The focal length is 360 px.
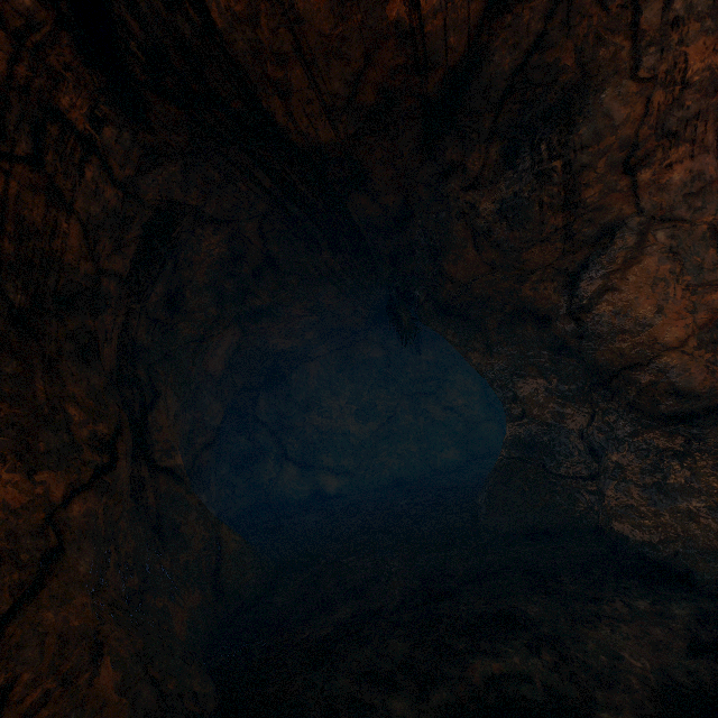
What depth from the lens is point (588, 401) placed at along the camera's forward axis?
458 cm

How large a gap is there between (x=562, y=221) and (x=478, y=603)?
3.63 m

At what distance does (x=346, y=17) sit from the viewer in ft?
8.09

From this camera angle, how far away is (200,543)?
175 inches

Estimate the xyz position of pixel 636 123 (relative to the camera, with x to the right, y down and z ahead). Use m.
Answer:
(2.34, -1.98, 3.02)

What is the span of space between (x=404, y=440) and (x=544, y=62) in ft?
29.8

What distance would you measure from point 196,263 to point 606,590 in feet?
19.7

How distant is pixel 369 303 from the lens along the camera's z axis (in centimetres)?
893

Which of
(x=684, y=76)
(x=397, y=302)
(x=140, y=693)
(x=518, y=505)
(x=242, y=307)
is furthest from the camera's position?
(x=397, y=302)

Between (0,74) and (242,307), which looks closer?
(0,74)

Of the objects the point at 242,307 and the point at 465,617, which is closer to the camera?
the point at 465,617

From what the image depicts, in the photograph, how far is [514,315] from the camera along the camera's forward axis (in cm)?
515

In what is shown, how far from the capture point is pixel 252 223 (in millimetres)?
5227

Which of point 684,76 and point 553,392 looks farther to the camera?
point 553,392

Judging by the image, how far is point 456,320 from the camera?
6.14m

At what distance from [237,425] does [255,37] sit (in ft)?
29.8

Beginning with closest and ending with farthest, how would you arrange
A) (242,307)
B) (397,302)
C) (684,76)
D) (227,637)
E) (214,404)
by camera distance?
(684,76) → (227,637) → (242,307) → (397,302) → (214,404)

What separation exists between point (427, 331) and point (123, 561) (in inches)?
388

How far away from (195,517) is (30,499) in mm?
2893

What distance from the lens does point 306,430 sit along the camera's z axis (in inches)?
420

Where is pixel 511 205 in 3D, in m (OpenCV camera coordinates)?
(1.61, -1.62, 3.80)

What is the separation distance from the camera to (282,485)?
10078 millimetres

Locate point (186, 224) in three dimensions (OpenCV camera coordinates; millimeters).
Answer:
(-2196, -1710, 4578)
